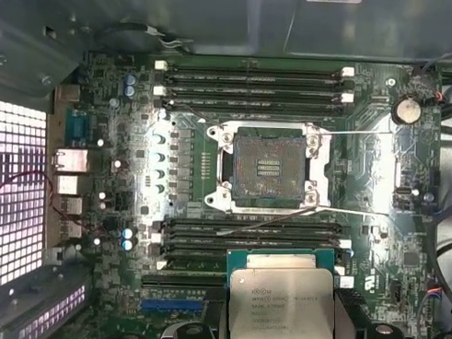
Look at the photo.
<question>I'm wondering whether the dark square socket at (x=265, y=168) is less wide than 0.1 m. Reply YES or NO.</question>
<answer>YES</answer>
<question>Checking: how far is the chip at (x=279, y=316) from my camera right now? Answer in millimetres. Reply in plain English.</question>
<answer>The range from the camera to the chip at (x=279, y=316) is 147 mm.</answer>
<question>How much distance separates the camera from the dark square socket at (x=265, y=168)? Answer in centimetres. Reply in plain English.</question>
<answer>The estimated depth of the dark square socket at (x=265, y=168) from the camera is 30.0 cm.</answer>
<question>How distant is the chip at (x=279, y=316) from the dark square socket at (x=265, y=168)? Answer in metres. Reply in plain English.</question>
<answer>Measured in 3D, the distance from the dark square socket at (x=265, y=168) to the chip at (x=279, y=316) is 0.163 m.</answer>
